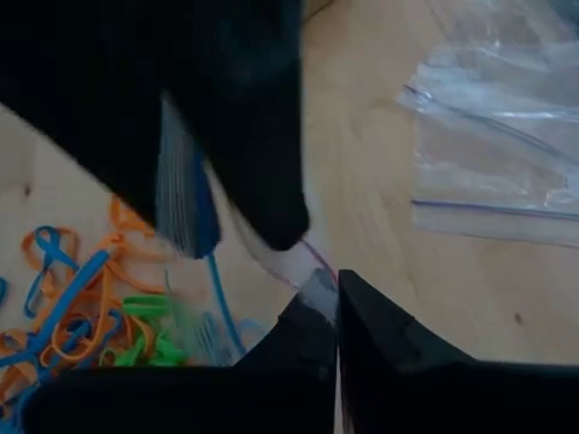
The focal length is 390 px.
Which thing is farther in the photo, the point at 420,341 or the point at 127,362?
the point at 127,362

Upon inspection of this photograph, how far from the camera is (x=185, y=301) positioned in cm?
26.3

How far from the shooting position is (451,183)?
0.28 metres

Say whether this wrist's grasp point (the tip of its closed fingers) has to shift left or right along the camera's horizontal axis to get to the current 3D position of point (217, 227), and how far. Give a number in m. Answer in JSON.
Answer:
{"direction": "left", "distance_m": 0.032}

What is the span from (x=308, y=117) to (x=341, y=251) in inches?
4.66

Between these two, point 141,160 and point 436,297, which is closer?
point 141,160

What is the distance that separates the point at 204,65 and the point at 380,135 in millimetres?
260

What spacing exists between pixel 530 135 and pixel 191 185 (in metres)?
0.28

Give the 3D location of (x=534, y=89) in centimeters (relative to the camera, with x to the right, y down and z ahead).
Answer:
(19.4, -10.1, 30.6)

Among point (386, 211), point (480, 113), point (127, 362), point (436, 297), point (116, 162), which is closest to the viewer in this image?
point (116, 162)

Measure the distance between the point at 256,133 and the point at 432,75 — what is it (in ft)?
0.98

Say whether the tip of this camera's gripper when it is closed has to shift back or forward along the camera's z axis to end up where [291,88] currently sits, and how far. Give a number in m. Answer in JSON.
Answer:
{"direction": "back", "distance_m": 0.027}

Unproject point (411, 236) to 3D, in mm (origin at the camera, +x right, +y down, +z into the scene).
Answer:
(84, 14, 268)

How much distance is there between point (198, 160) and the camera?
106mm

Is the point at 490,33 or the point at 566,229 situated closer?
the point at 566,229

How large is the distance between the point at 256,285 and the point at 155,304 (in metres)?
0.07

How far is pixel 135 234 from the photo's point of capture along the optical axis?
0.29m

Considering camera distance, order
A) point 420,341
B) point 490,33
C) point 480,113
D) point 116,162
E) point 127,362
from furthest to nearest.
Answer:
point 490,33 > point 480,113 > point 127,362 > point 116,162 > point 420,341

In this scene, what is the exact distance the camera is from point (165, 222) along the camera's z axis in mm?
95

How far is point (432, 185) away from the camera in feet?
0.93

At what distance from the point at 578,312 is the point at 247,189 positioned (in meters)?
0.25

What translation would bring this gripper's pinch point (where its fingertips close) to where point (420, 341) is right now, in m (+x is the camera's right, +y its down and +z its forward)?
(0.010, 0.002, -0.045)

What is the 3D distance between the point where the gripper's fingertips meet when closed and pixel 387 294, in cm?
15.6

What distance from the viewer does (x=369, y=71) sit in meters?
0.34

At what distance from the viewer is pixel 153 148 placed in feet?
0.31

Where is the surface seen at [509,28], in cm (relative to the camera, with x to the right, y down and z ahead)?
(18.9, -16.3, 33.3)

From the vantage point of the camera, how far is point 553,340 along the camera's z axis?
0.23m
